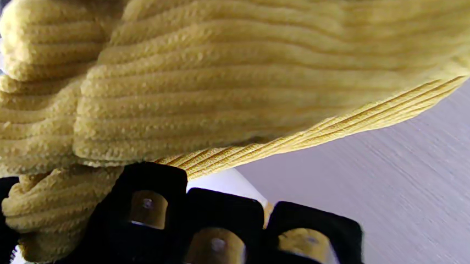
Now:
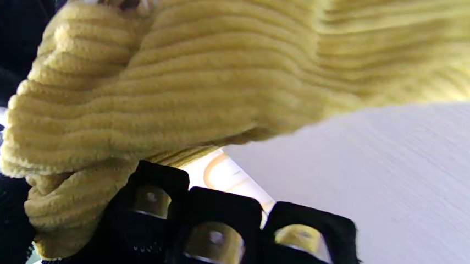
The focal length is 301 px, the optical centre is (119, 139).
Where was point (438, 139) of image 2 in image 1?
hidden
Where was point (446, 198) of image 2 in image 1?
hidden
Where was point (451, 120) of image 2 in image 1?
hidden
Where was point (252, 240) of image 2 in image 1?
on the gripper
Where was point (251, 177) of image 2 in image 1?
hidden
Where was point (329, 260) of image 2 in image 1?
on the gripper
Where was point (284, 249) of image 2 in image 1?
on the gripper
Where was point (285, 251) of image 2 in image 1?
on the gripper
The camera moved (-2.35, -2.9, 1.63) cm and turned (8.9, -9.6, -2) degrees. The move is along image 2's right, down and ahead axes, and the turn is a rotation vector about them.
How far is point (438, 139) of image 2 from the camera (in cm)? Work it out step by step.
Same point in image 1: hidden, so can't triangulate
Estimated depth: about 21.2 cm
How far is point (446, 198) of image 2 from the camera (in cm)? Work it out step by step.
Same point in image 1: hidden, so can't triangulate
Estimated depth: about 22.8 cm
